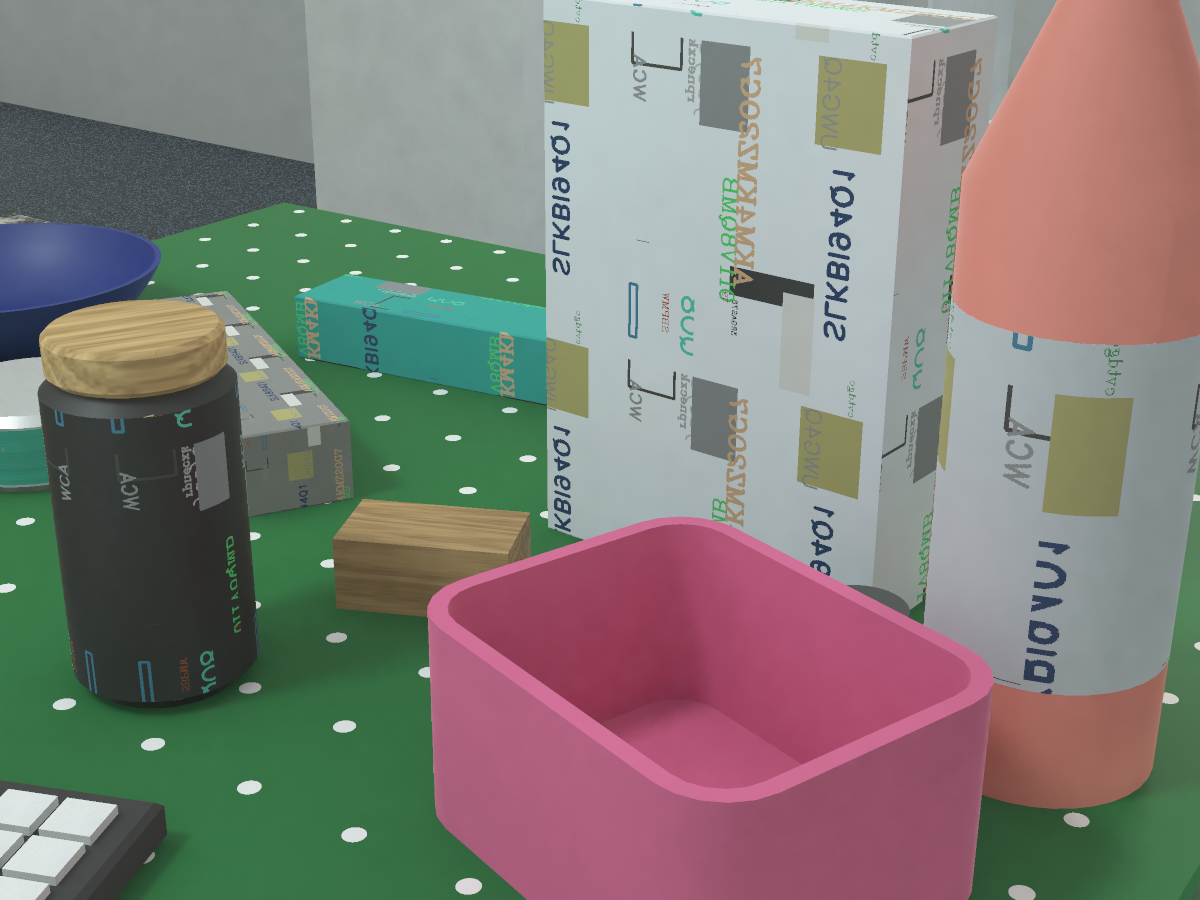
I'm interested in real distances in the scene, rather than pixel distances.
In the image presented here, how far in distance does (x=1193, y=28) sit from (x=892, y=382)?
2.832 metres

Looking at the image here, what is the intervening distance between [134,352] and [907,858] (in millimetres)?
274

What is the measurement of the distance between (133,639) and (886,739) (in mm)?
258

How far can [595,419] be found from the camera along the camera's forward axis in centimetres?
67.5

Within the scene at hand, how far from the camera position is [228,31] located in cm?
468.4

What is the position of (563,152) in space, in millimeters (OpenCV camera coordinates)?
(-14, -112, 645)

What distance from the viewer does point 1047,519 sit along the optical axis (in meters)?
0.491

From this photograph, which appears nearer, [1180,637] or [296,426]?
[1180,637]

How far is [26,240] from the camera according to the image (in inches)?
39.11

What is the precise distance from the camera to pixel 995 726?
52.2cm

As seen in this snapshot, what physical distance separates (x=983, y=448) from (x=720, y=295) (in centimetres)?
14.9

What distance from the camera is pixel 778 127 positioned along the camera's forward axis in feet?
1.907

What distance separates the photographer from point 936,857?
0.464m

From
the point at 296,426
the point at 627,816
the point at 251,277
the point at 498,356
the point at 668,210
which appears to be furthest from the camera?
the point at 251,277

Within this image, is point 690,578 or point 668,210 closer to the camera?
point 690,578

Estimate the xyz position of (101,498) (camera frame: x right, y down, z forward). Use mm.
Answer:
(-158, 15, 543)

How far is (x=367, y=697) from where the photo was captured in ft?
1.921
